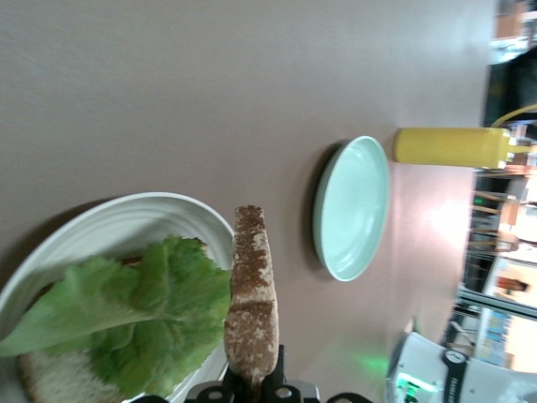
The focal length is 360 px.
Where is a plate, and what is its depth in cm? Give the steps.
Position in the image: (352, 191)
Edges: (337, 279), (364, 136)
Span in the image = √((364 - 337)² + (279 - 136)²) = 146 px
Physical span ≈ 19.7 cm
Distance = focal length × physical span / span in the image = 360 × 19.7 / 146 = 48.6 cm
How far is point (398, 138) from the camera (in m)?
0.63
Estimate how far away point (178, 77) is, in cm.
27.2
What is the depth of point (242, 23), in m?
0.31
